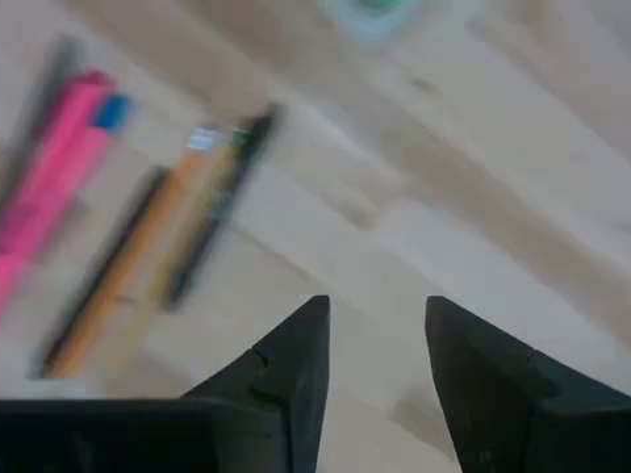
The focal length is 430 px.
How far away from the fingertips is the orange pencil at pixel (134, 256), in inches?
7.9 in.
How far away from the fingertips is the dark pen at pixel (221, 202), in inches?
7.1 in.
